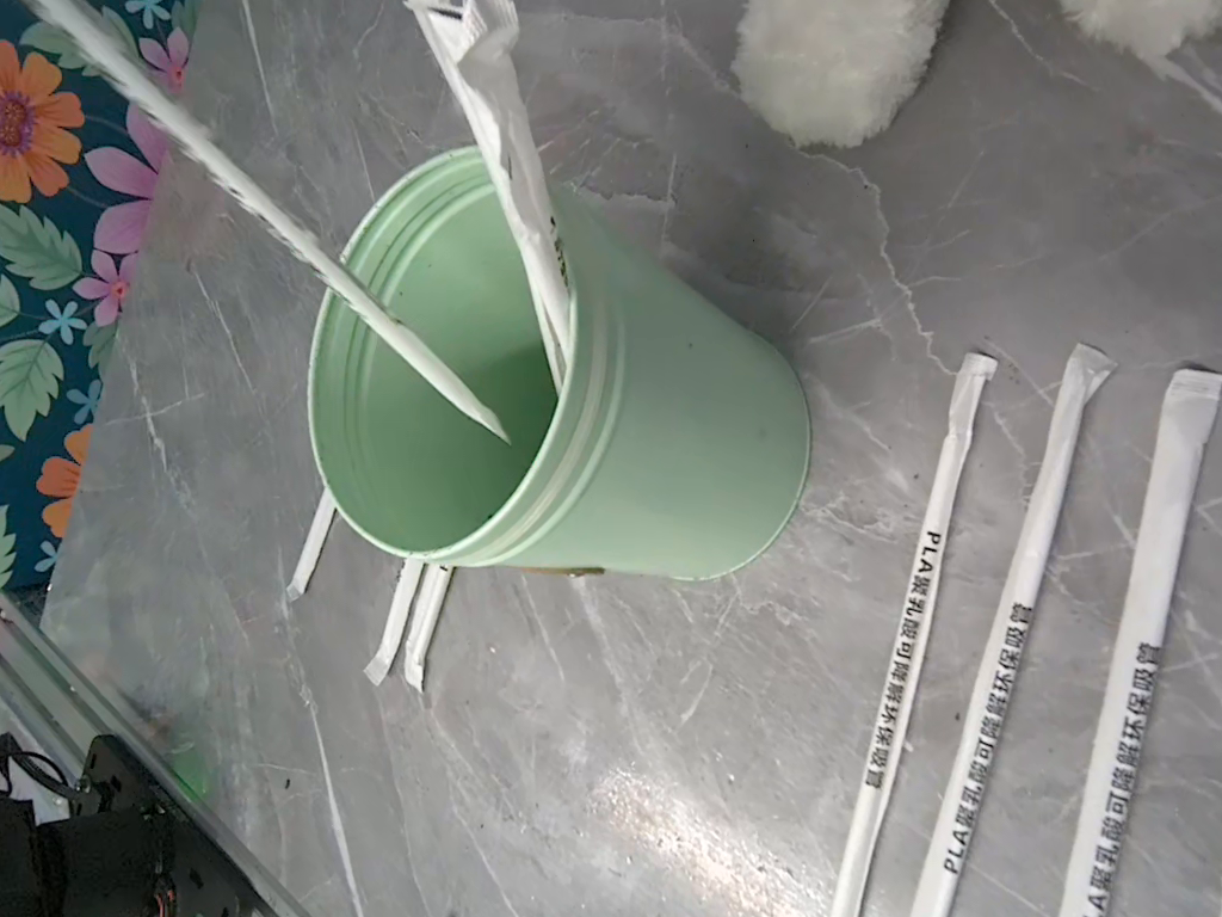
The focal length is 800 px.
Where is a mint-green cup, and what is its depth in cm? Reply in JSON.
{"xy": [648, 472], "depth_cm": 23.2}
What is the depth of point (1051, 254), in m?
0.283
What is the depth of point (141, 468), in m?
0.596
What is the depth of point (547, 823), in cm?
37.2
